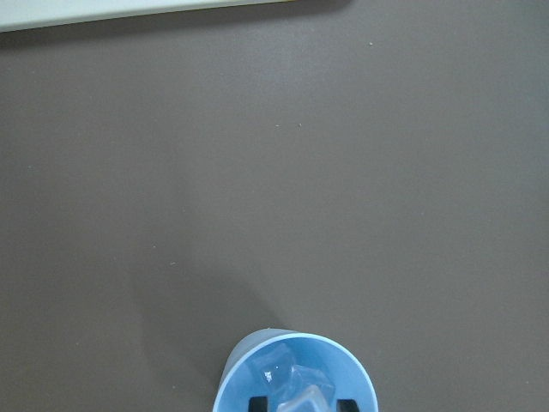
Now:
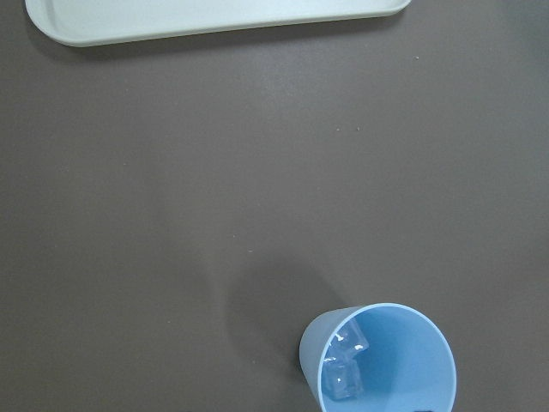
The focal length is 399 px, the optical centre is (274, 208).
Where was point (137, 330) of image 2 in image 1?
[41, 352]
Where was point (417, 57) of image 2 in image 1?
[370, 43]
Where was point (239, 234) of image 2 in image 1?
[161, 243]
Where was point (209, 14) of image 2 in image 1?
out of view
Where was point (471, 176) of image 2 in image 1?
[428, 176]
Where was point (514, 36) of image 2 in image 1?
[482, 18]
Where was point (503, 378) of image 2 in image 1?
[458, 399]
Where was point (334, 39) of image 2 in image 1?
[276, 23]
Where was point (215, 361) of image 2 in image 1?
[130, 386]
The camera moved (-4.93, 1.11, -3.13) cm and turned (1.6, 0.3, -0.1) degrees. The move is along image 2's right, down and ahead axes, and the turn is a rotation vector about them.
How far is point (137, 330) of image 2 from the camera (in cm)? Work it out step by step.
Same point in image 1: (41, 352)
Lens distortion: small
Without the rotation = (41, 352) rotated by (-1.6, -0.3, 0.1) degrees = (35, 365)
Parallax in x = 35 - 137 = -102 px
Pixels from centre = 35 - 274 = -239 px
Depth = (focal length * move right - pixels from centre * move ahead) / parallax = (399 * (-4.93) - (-239) * (-3.13)) / (-102) = (-1967.07 - 748.07) / (-102) = -2715.14 / (-102) = 26.6 cm
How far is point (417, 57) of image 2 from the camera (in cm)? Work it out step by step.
Same point in image 1: (370, 43)
Lens distortion: small
Without the rotation = (370, 43) rotated by (-1.6, -0.3, 0.1) degrees = (367, 56)
Parallax in x = 367 - 417 = -50 px
Pixels from centre = 367 - 274 = 93 px
Depth = (focal length * move right - pixels from centre * move ahead) / parallax = (399 * (-4.93) - 93 * (-3.13)) / (-50) = (-1967.07 - (-291.09)) / (-50) = -1675.98 / (-50) = 33.5 cm
